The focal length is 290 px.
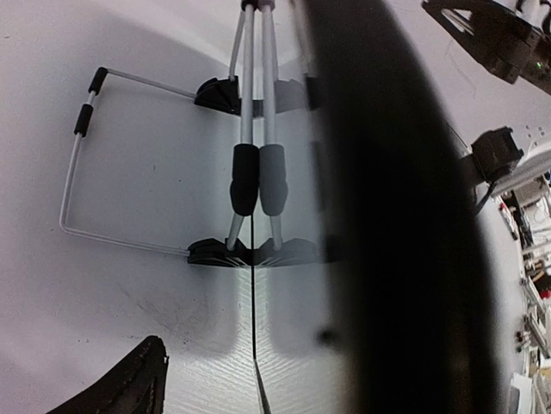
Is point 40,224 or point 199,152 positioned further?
point 199,152

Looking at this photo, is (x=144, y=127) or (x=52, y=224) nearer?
(x=52, y=224)

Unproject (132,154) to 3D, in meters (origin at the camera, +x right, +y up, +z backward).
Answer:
(-0.111, 0.038, -0.220)

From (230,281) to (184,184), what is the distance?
87 millimetres

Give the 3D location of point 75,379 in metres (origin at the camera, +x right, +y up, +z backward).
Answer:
(-0.124, -0.114, -0.137)

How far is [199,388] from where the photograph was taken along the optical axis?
0.176 meters

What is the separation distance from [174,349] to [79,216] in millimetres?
116

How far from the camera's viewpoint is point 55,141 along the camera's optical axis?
18.8 centimetres

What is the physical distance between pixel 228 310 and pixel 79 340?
112 mm

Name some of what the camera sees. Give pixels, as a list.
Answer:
- wire stand [73,181]

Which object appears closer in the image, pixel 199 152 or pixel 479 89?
pixel 199 152

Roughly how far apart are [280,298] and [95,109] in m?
0.228

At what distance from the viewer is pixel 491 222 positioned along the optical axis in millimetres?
582

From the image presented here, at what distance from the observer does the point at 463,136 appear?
61.9cm

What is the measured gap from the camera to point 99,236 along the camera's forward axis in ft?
0.603

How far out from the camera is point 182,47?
298 millimetres

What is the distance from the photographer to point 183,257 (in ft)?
0.693

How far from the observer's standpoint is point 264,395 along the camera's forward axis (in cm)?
19.5
